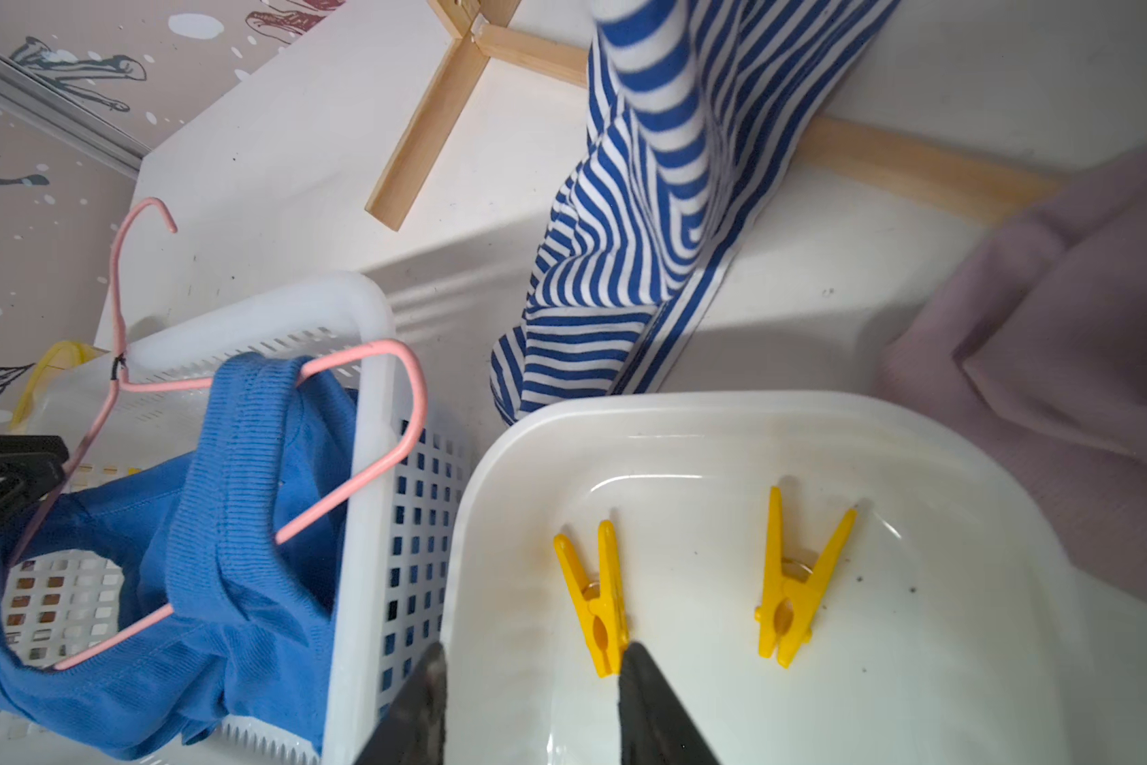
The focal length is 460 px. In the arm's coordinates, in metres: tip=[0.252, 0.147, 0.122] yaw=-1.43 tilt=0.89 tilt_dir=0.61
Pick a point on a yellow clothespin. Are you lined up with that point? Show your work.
Yellow clothespin: pixel (596, 597)
Spot straight below the gripper: (661, 614)
Gap right in the picture: about -0.024 m
Gap up in the picture: about 0.005 m
Picture right, in the arm's axes = (cos(yaw), sin(yaw)) = (cos(-1.43), sin(-1.43)) = (0.140, -0.990)
Picture up, in the arm's axes = (-sin(yaw), cos(yaw)) = (0.990, 0.140)
Move = gap right * picture right + gap up * picture up = -0.024 * (0.140, -0.990) + 0.005 * (0.990, 0.140) = (0.002, 0.024) m
Target = tip + move = (0.252, 0.147) + (0.002, 0.024) = (0.254, 0.171) m
Distance to move = sqrt(0.002^2 + 0.024^2) = 0.024 m
Lined up (within 0.02 m)? 0.024 >= 0.02, so no
